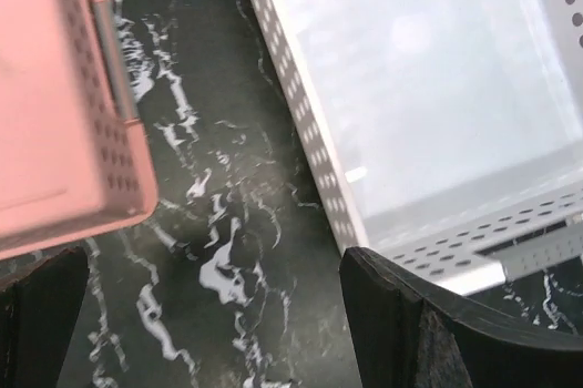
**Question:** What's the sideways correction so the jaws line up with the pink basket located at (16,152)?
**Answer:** Roughly 95 mm to the left.

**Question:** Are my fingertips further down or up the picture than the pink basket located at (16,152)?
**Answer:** The fingertips are further down in the picture.

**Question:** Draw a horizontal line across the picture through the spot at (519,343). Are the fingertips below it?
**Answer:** No.

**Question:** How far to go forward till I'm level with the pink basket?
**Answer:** That'd be 70 mm.

